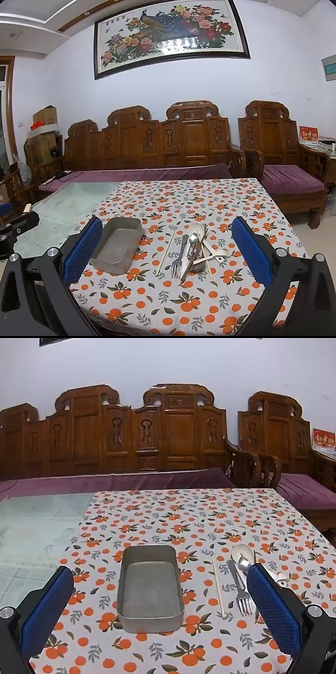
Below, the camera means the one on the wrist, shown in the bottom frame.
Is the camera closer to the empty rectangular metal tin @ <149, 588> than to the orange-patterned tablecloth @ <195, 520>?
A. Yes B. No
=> A
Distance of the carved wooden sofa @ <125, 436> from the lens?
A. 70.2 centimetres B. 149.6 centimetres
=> B
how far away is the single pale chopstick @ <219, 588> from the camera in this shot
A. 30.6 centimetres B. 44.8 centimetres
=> B
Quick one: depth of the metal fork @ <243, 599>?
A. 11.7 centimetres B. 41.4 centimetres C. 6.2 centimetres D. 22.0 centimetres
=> B
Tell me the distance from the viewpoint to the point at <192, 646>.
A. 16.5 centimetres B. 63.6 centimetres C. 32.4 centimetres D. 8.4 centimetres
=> C
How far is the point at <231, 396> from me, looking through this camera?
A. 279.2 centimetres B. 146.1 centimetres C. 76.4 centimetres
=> B
